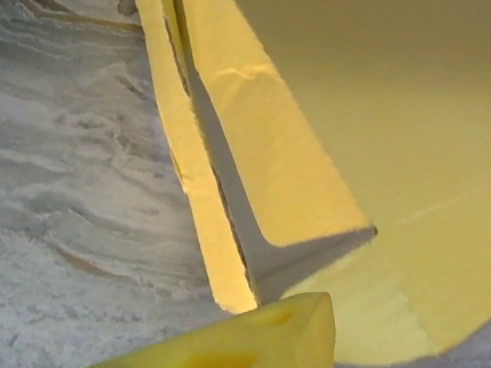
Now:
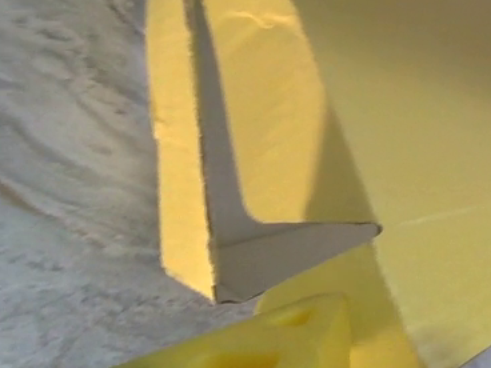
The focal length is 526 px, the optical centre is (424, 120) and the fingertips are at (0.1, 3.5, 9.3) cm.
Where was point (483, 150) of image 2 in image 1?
[469, 140]
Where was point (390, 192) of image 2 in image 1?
[382, 197]
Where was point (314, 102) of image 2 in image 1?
[300, 133]
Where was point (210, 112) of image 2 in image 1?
[220, 161]
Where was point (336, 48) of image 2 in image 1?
[316, 82]
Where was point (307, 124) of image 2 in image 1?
[298, 153]
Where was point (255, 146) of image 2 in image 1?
[261, 181]
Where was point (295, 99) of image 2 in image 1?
[285, 134]
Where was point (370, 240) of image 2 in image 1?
[369, 242]
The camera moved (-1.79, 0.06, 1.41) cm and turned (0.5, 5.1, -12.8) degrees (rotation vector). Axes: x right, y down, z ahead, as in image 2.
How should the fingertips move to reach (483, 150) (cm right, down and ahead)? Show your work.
In image 1: (469, 140)
Lens distortion: small
With the camera's turn undone = (469, 140) rotated by (-0.5, -5.1, 12.8) degrees = (416, 149)
Shift in x = 416 - 483 = -67 px
Pixels from centre = 416 - 424 = -8 px
Depth = (focal length * move right - pixels from centre * move ahead) / shift = (526 * (-1.79) - (-8) * 1.41) / (-67) = (-941.54 - (-11.28)) / (-67) = -930.26 / (-67) = 13.9 cm
Right of the camera = (x - centre x) * depth / focal length = (483 - 424) * 13.9 / 526 = 1.6 cm
Down from the camera = (y - centre y) * depth / focal length = (150 - 120) * 13.9 / 526 = 0.8 cm
From the fingertips = (right, down, depth) - fingertips = (1.6, 0.8, 13.9) - (0.1, 3.5, 9.3) = (1.5, -2.7, 4.6) cm
Would closing now pinch that exact spot? no
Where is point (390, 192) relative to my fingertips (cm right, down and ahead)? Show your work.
In image 1: (382, 197)
Lens distortion: small
With the camera's turn undone = (382, 197) rotated by (-0.5, -5.1, 12.8) degrees = (318, 186)
Shift in x = 318 - 390 = -72 px
Pixels from centre = 318 - 424 = -106 px
Depth = (focal length * move right - pixels from centre * move ahead) / shift = (526 * (-1.79) - (-106) * 1.41) / (-72) = (-941.54 - (-149.46)) / (-72) = -792.08 / (-72) = 11.0 cm
Right of the camera = (x - centre x) * depth / focal length = (390 - 424) * 11.0 / 526 = -0.7 cm
Down from the camera = (y - centre y) * depth / focal length = (192 - 120) * 11.0 / 526 = 1.5 cm
From the fingertips = (right, down, depth) - fingertips = (-0.7, 1.5, 11.0) - (0.1, 3.5, 9.3) = (-0.8, -2.0, 1.7) cm
Would closing now pinch that exact spot? no
